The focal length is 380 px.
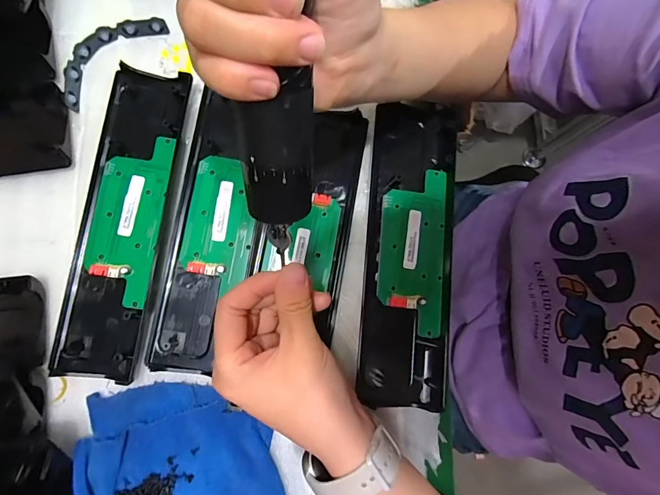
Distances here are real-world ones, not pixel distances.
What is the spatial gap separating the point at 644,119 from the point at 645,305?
4.44 inches

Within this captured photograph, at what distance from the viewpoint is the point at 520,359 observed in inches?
12.23

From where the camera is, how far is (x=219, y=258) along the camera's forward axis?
305 mm

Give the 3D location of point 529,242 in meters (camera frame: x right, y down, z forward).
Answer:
(0.157, -0.004, 0.301)

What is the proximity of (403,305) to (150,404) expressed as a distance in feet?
0.68

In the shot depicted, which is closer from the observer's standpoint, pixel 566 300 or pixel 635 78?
pixel 635 78

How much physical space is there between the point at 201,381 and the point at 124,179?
6.82 inches

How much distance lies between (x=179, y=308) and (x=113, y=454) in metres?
0.11

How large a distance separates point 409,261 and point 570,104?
6.51 inches

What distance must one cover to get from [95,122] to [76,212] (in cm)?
7.9

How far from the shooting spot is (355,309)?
314 millimetres

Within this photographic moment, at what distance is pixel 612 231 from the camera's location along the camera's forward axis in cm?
23.7

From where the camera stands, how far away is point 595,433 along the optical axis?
0.24m

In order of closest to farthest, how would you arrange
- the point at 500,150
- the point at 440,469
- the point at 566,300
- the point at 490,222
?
the point at 566,300
the point at 440,469
the point at 490,222
the point at 500,150

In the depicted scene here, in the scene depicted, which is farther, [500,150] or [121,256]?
[500,150]

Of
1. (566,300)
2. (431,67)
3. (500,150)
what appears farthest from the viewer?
(500,150)

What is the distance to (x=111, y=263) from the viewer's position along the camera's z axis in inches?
11.77

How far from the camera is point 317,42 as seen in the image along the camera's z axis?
5.46 inches

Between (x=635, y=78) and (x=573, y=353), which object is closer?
(x=635, y=78)

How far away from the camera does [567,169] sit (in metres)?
0.28

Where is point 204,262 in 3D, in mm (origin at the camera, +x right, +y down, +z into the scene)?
(-99, 12, 304)

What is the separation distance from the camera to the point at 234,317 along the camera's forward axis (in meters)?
0.23

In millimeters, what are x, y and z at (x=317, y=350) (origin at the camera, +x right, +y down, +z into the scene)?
(-7, 60, 223)
